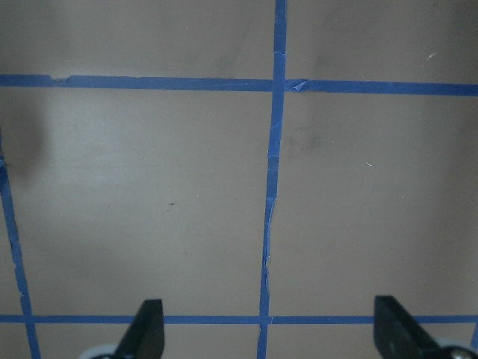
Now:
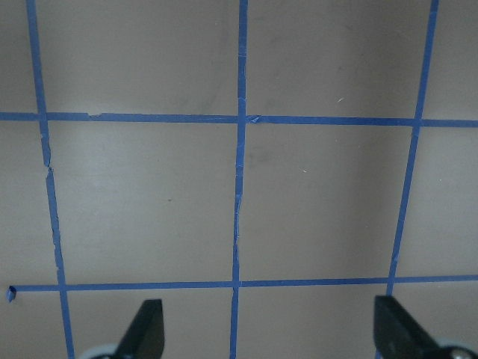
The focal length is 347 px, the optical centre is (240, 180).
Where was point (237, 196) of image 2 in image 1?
[269, 200]
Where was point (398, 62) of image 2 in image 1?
out of view
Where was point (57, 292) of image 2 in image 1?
[23, 325]
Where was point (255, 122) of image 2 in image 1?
[298, 89]
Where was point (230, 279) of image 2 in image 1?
[256, 313]
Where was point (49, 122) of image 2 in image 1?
out of view
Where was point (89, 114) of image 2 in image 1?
[53, 77]
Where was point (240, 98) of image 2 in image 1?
[277, 52]
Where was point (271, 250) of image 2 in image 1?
[315, 276]
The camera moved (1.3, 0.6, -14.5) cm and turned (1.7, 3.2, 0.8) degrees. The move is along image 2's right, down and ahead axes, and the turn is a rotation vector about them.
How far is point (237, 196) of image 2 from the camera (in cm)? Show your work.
Same point in image 1: (269, 200)
Lens distortion: small
Without the rotation = (269, 200) rotated by (-1.7, -3.2, -0.8) degrees = (250, 210)
Disparity in y = 210 - 196 = 14 px
Pixels from centre = 210 - 180 = 30 px
Depth = (focal length * move down - pixels from centre * move ahead) / disparity = (347 * 0.6 - 30 * (-14.5)) / 14 = (208.2 - (-435)) / 14 = 643.2 / 14 = 45.9 cm
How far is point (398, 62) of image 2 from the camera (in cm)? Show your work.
Same point in image 1: out of view, so can't triangulate
Depth ≈ 43.8 cm
